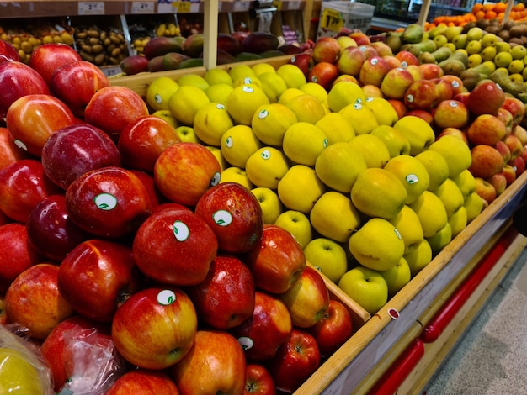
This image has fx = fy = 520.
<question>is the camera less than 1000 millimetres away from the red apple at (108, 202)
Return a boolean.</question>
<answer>true</answer>
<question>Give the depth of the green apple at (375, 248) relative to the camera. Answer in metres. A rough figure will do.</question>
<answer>The camera is 0.66 metres from the green apple at (375, 248).</answer>
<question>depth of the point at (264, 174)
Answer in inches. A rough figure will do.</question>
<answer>30 inches, roughly.</answer>
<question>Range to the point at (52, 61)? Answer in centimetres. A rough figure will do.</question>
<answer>Estimated at 71 centimetres.</answer>
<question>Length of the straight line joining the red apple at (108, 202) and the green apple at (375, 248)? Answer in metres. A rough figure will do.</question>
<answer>Approximately 0.35 metres.</answer>
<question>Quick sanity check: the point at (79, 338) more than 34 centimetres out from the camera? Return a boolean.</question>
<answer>true</answer>
